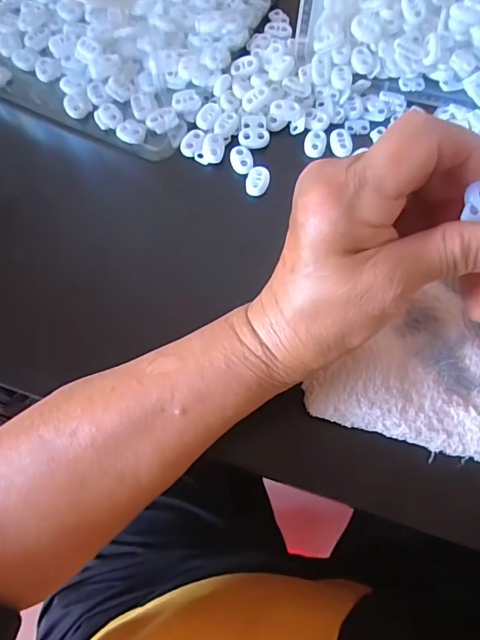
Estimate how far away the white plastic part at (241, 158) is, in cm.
34.5
